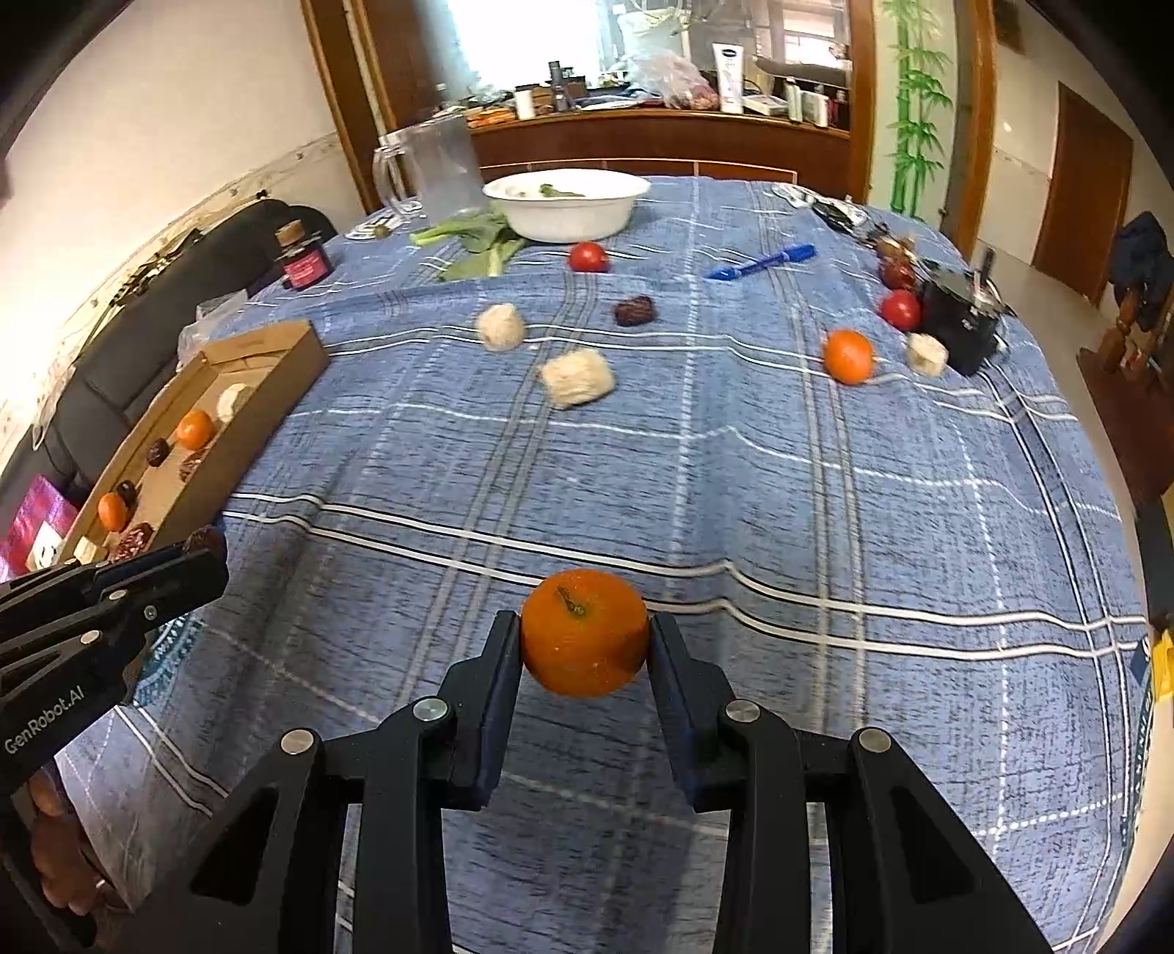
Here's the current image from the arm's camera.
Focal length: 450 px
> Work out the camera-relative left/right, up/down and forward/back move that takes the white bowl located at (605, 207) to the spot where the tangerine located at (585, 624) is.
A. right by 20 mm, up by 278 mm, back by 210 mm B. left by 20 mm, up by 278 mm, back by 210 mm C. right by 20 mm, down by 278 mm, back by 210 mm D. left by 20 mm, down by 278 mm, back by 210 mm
D.
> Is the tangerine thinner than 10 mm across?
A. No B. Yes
A.
